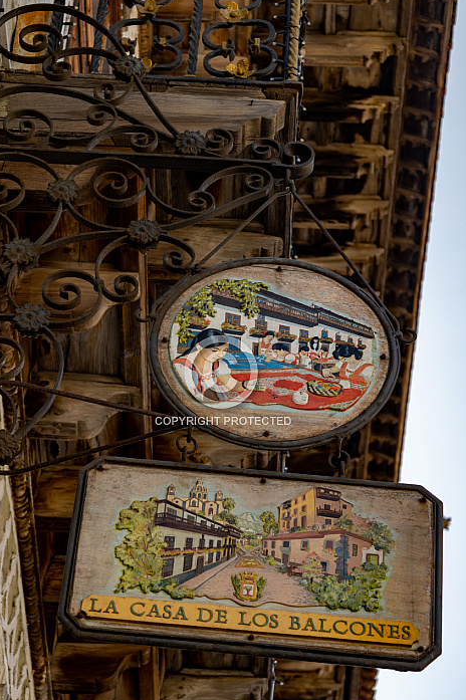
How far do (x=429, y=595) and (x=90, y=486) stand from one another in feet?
3.43

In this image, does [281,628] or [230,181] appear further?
[230,181]

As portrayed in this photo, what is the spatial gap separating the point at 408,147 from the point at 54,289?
4.79 m

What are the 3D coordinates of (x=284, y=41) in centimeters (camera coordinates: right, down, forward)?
(22, -132, 477)

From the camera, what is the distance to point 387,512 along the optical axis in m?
3.33

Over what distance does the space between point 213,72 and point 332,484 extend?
1853mm

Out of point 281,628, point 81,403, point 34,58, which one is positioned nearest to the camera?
point 281,628

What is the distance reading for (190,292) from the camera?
3.52 metres

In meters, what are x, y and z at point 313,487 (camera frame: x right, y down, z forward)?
(0.25, 0.42, 3.37)

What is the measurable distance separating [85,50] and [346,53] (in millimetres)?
4484

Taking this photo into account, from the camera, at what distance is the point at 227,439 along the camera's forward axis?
324cm

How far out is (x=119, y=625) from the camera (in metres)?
3.08

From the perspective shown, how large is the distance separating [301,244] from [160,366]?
213 inches

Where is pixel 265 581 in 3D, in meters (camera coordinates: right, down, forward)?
(0.10, 0.68, 3.21)

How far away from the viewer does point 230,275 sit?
3.59 m

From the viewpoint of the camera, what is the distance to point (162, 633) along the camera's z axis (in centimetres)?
307

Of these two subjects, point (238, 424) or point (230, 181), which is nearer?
point (238, 424)

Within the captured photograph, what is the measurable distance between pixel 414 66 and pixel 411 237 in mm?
1311

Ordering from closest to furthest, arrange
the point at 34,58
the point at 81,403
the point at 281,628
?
1. the point at 281,628
2. the point at 34,58
3. the point at 81,403

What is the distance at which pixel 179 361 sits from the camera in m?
3.38

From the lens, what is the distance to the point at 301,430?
3326mm

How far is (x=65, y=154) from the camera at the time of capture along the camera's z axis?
370 cm
